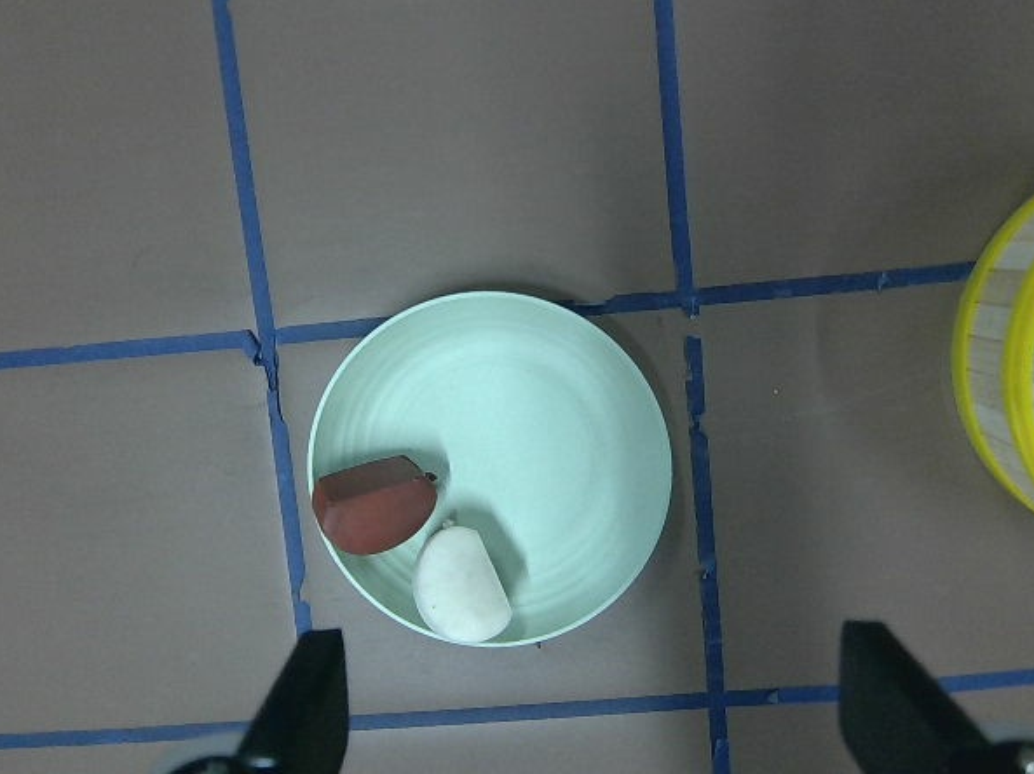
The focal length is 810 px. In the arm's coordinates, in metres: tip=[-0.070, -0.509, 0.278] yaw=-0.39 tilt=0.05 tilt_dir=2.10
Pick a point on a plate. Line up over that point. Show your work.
Plate: pixel (497, 389)
Going straight down, the gripper lands at: (569, 414)
Error right in the image ~ -0.041 m
Error up in the image ~ 0.015 m
Image right, in the arm's axes = (cos(yaw), sin(yaw)) = (cos(-0.39), sin(-0.39)) = (0.925, -0.380)
Image up, in the arm's axes = (-sin(yaw), cos(yaw)) = (0.380, 0.925)
Move = error right * image right + error up * image up = -0.041 * (0.925, -0.380) + 0.015 * (0.380, 0.925) = (-0.032, 0.029) m
New position = tip + move = (-0.070, -0.509) + (-0.032, 0.029) = (-0.102, -0.480) m
Length of the move = sqrt((-0.032)**2 + 0.029**2) = 0.043 m
Lined up before moving (within 0.02 m)? 0.043 >= 0.02, so no
